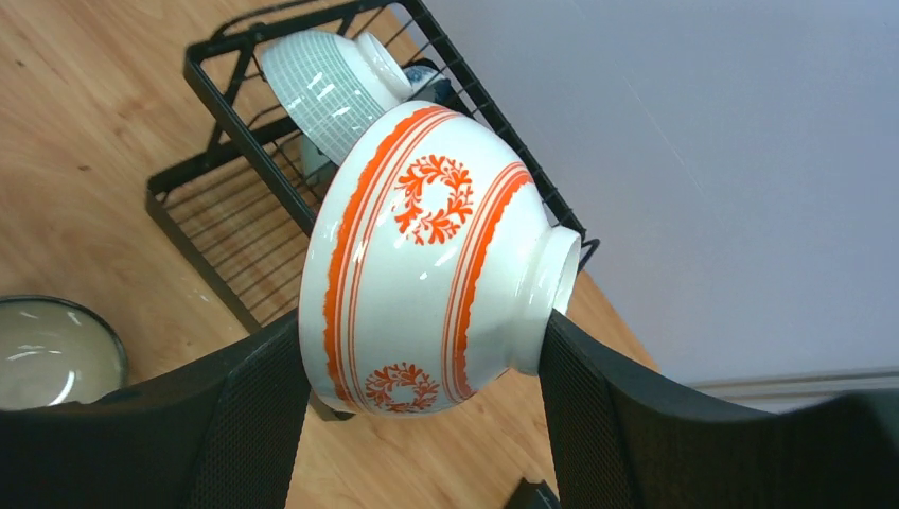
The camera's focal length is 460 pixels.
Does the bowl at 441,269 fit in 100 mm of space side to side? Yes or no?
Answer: yes
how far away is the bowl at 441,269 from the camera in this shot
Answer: 115 mm
